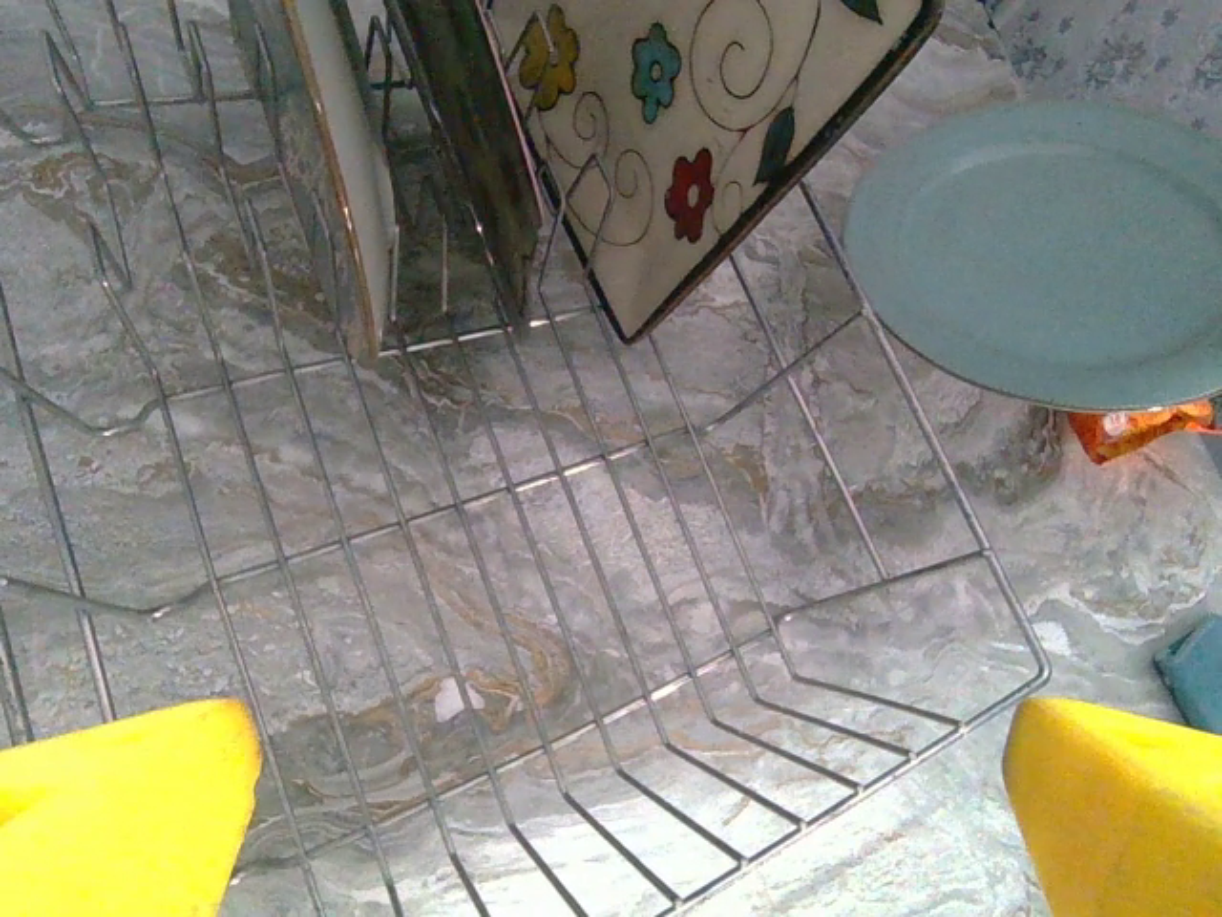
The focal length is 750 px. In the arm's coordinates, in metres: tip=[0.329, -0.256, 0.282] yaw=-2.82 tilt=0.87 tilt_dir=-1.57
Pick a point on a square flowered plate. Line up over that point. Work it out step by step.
Square flowered plate: pixel (701, 104)
Spot straight below the gripper: (421, 743)
Error right in the image ≈ 0.076 m
Error up in the image ≈ 0.245 m
Image right, in the arm's axes = (cos(yaw), sin(yaw)) = (cos(-2.82), sin(-2.82)) = (-0.949, -0.316)
Image up, in the arm's axes = (-sin(yaw), cos(yaw)) = (0.316, -0.949)
Move = error right × image right + error up × image up = 0.076 × (-0.949, -0.316) + 0.245 × (0.316, -0.949) = (0.005, -0.257) m
Target = tip + move = (0.329, -0.256) + (0.005, -0.257) = (0.334, -0.513) m
Length of the move = √(0.005² + (-0.257)²) = 0.257 m
Lined up before moving (within 0.02 m)? 0.257 ≥ 0.02, so no
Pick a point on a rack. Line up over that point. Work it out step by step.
Rack: pixel (562, 612)
Spot straight below the gripper: (421, 743)
Error right in the image ≈ 0.062 m
Error up in the image ≈ 0.060 m
Image right, in the arm's axes = (cos(yaw), sin(yaw)) = (cos(-2.82), sin(-2.82)) = (-0.949, -0.316)
Image up, in the arm's axes = (-sin(yaw), cos(yaw)) = (0.316, -0.949)
Move = error right × image right + error up × image up = 0.062 × (-0.949, -0.316) + 0.060 × (0.316, -0.949) = (-0.040, -0.077) m
Target = tip + move = (0.329, -0.256) + (-0.040, -0.077) = (0.289, -0.333) m
Length of the move = √((-0.040)² + (-0.077)²) = 0.087 m
Lined up before moving (within 0.02 m)? 0.087 ≥ 0.02, so no
